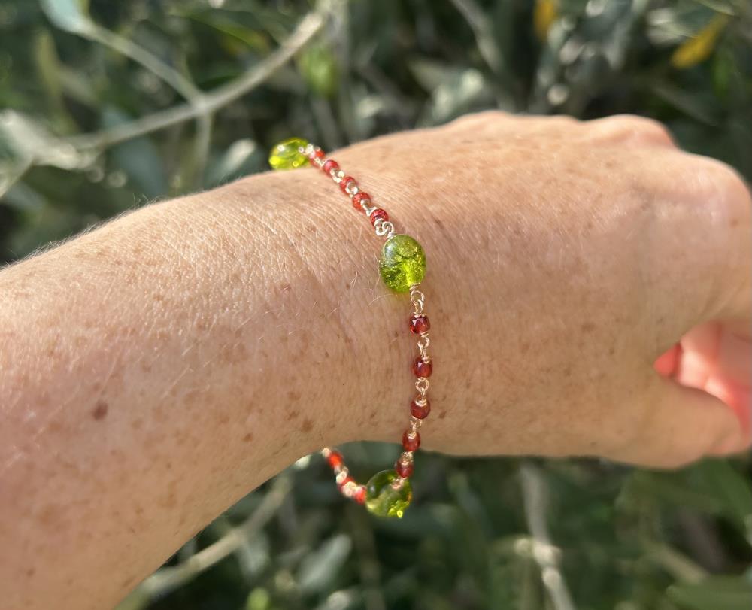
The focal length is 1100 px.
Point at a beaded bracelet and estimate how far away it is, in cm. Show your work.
Location: (398, 279)
Edge pixels: (317, 147), (401, 514)
Apparent size = sqrt((401 - 317)^2 + (514 - 147)^2) = 376 px
Physical size: about 6.8 cm
Depth = focal length * physical size / apparent size = 1100 * 6.8 / 376 = 19.9 cm
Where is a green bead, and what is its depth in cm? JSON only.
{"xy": [401, 262], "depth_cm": 18.4}
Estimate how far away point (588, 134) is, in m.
0.23
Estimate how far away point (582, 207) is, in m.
0.20
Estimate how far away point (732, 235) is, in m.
0.21
